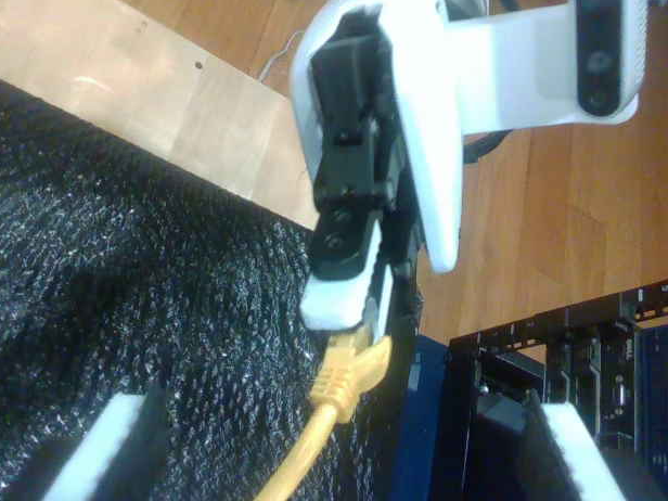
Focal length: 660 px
<question>For this photo, is the spot at (x=62, y=372) or the spot at (x=541, y=376) closer to the camera?</question>
<answer>The spot at (x=62, y=372)</answer>
<question>How much farther off is the spot at (x=182, y=27) than the spot at (x=249, y=113) in centimeters?</question>
<answer>~94.9 cm</answer>
<question>Tell me how far it is between the spot at (x=62, y=372) and the spot at (x=249, y=113). [centimeters]</question>
<answer>~35.5 cm</answer>
<question>Measure how far the spot at (x=273, y=253) and the spot at (x=455, y=421) are from each other. [centimeters]</question>
<answer>~25.5 cm</answer>
